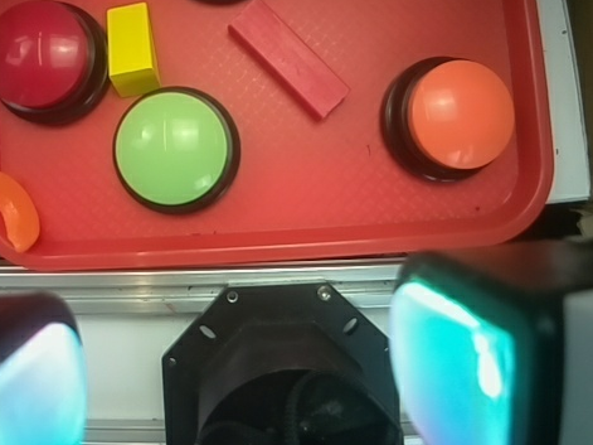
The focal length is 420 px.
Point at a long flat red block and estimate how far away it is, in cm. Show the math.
Position in the image: (288, 56)
Edges: (242, 13), (336, 106)
Apparent size = sqrt((336 - 242)^2 + (106 - 13)^2) = 132 px
True size: about 8.9 cm
Depth = focal length * true size / apparent size = 420 * 8.9 / 132 = 28.3 cm
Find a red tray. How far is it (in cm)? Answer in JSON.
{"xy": [364, 189], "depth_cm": 29.1}
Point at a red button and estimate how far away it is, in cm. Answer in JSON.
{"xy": [40, 53], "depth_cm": 26.0}
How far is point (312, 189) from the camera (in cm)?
29.1
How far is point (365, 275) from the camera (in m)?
0.28
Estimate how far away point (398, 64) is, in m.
0.29
